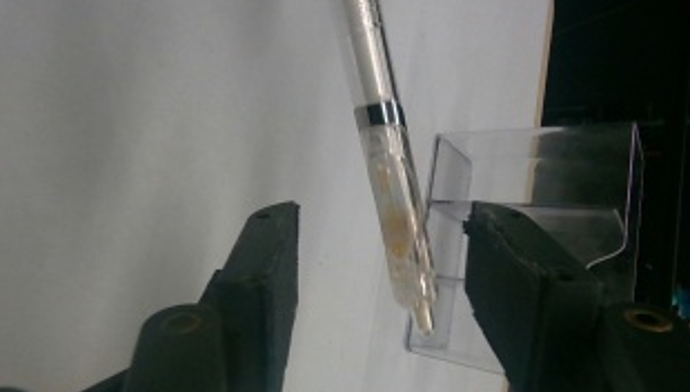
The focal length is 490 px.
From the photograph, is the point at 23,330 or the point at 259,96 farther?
the point at 259,96

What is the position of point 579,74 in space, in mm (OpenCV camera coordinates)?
(727, -376, 1516)

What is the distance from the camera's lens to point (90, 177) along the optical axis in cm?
12.1

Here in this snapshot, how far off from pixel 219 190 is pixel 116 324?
0.050m

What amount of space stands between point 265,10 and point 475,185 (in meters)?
0.148

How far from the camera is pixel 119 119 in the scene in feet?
0.417

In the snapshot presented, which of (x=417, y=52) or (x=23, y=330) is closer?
(x=23, y=330)

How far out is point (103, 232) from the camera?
0.408 feet

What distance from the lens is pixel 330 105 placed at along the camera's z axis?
7.88 inches

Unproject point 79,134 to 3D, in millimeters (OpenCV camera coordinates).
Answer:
(-66, -15, 119)

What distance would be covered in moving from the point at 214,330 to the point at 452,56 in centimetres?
26.9

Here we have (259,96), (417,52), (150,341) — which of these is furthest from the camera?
(417,52)

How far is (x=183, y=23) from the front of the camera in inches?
5.60

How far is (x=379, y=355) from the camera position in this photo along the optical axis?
237mm

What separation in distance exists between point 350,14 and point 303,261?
106 millimetres

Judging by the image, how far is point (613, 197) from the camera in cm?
22.0

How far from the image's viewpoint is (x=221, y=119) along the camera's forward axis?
155 millimetres

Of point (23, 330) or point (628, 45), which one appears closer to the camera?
point (23, 330)

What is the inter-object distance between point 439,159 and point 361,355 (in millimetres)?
121

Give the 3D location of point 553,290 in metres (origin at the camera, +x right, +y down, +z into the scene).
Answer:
(0.030, 0.014, 0.071)

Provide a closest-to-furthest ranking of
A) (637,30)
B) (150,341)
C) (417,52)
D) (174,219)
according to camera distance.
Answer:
(150,341) → (174,219) → (417,52) → (637,30)

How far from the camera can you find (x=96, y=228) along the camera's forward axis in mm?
123

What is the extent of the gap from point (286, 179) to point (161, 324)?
0.119 meters
